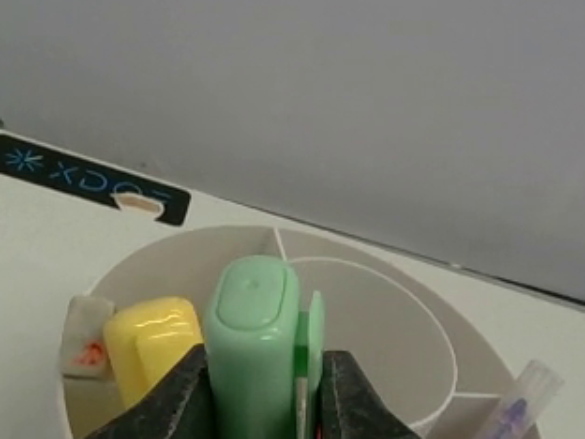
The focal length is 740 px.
- Work out whether the surface at [447, 149] or the surface at [89, 242] is the more distant one.
= surface at [447, 149]
- Is the surface at [409, 417] more in the foreground than the surface at [188, 51]? (Y/N)
= Y.
- If I'm looking through this camera, how far away is the surface at [77, 137], in centimetres? Leave out the unit.
= 44.4
